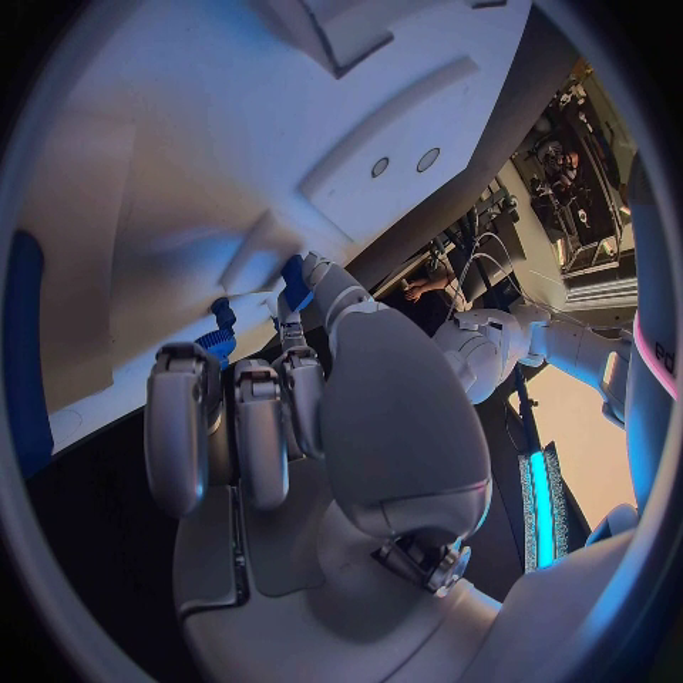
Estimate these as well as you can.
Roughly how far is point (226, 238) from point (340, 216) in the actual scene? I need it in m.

0.072 meters

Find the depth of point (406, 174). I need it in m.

0.112 meters

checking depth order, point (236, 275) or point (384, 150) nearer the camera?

point (384, 150)

